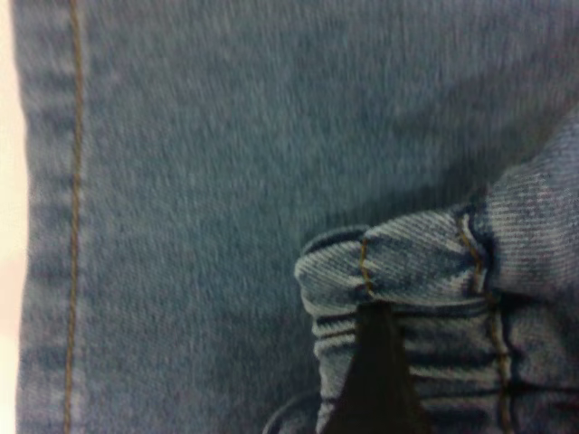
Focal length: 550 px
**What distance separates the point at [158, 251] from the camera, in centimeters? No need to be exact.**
17 cm

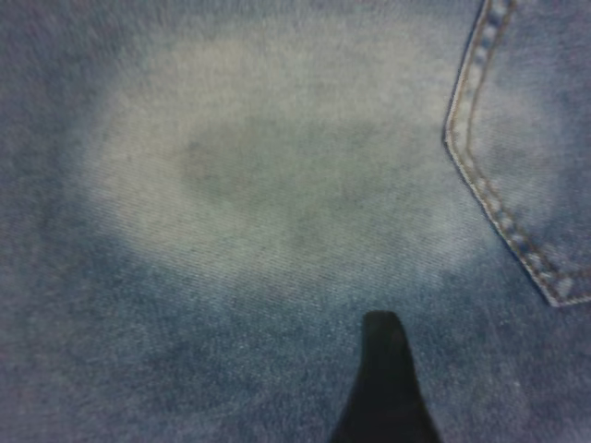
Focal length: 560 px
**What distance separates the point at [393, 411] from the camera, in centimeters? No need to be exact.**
9 cm

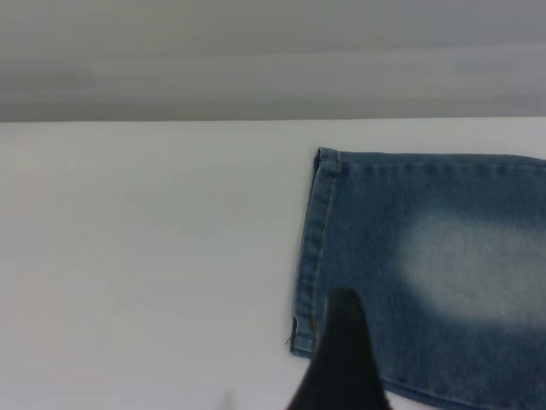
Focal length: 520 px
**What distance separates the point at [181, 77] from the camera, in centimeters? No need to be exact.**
54 cm

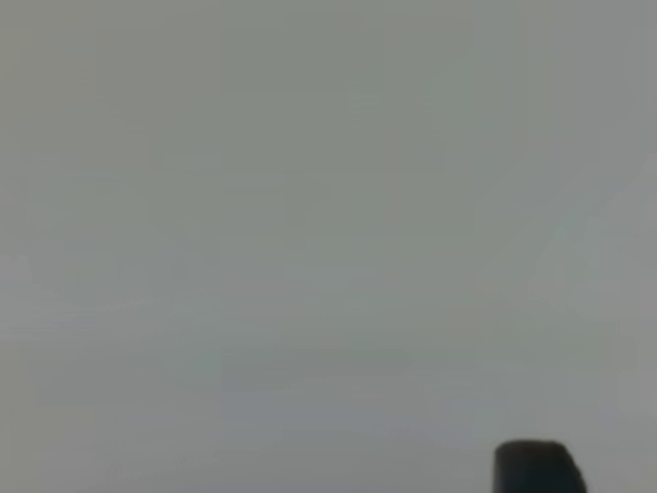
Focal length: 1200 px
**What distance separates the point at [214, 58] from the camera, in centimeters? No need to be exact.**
61 cm

